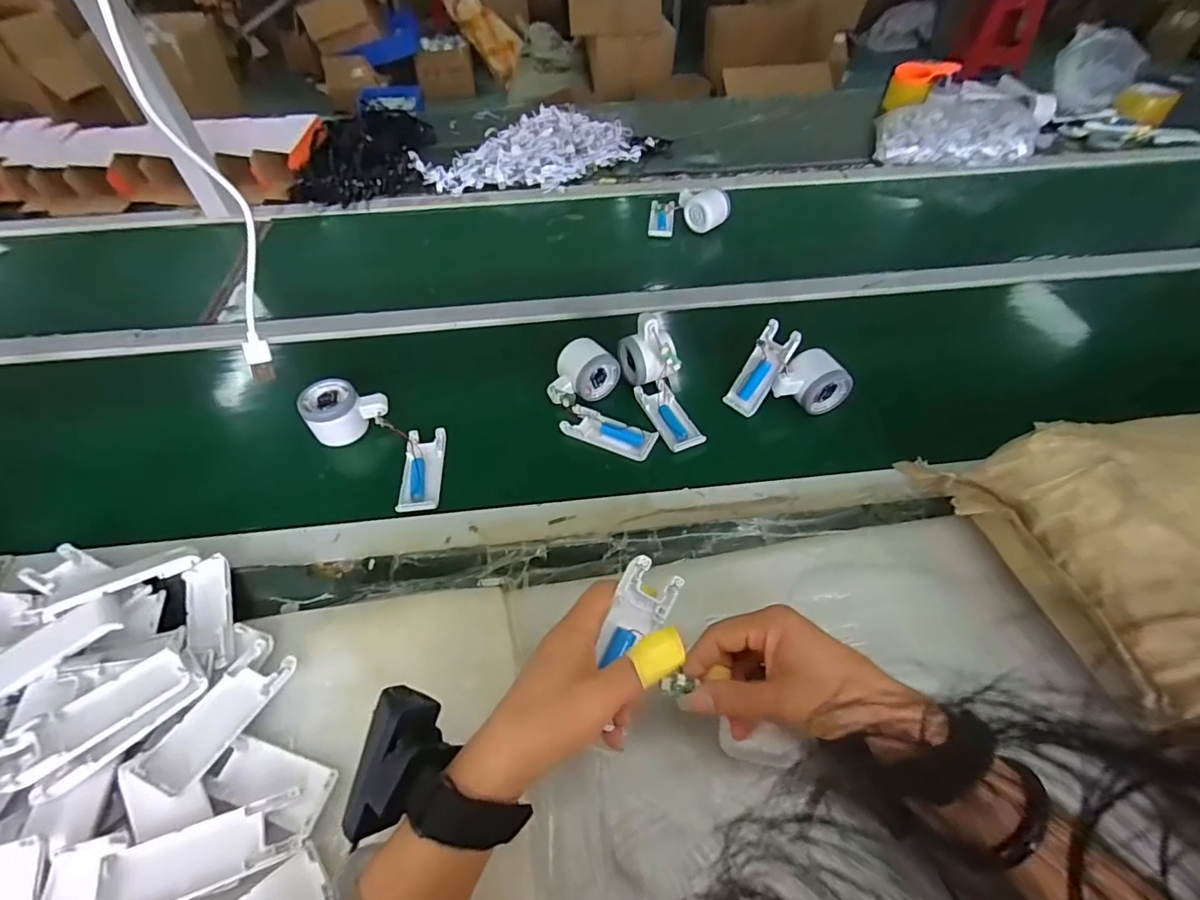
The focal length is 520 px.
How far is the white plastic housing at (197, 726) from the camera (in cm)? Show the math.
Edges: (149, 785), (293, 656)
Real size ≈ 14.2 cm
Apparent size = √((293 − 149)² + (785 − 656)²) = 193 px
Depth = focal length × real size / apparent size = 520 × 14.2 / 193 = 38.3 cm
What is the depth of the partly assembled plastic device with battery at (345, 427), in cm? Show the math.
Edges: (307, 387), (438, 506)
Real size ≈ 19.3 cm
Apparent size = √((438 − 307)² + (506 − 387)²) = 177 px
Depth = focal length × real size / apparent size = 520 × 19.3 / 177 = 56.7 cm
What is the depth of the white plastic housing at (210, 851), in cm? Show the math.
Edges: (101, 870), (298, 798)
Real size ≈ 13.3 cm
Apparent size = √((298 − 101)² + (870 − 798)²) = 210 px
Depth = focal length × real size / apparent size = 520 × 13.3 / 210 = 32.9 cm
